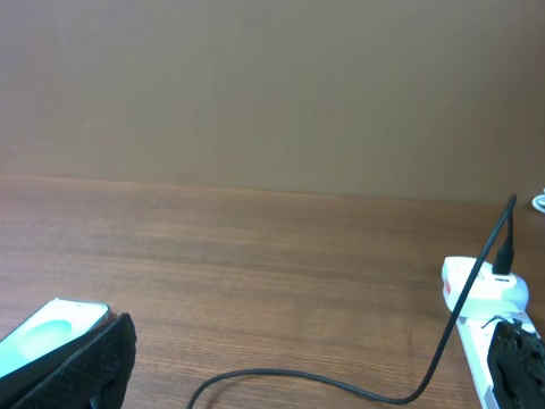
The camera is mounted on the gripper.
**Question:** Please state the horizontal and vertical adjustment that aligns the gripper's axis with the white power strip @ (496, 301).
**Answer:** 160 mm to the right; 140 mm down

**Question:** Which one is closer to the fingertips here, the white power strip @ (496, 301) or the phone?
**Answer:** white power strip

